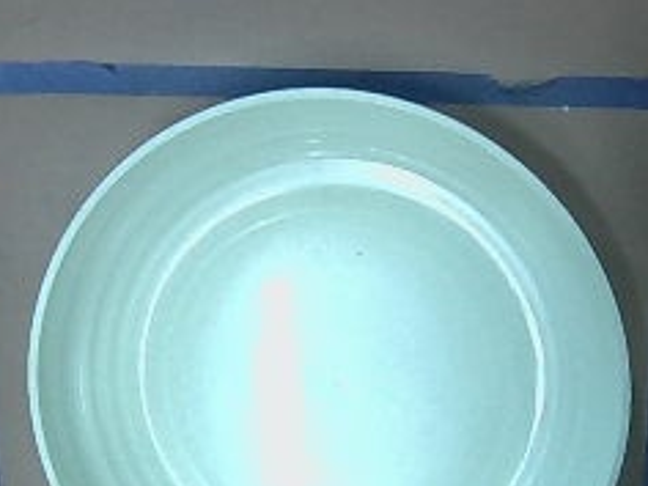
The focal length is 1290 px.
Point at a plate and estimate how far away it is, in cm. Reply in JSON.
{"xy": [330, 383], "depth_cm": 43.7}
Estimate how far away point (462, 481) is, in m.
0.442
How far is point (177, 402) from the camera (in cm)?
44.0
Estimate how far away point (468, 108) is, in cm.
41.8
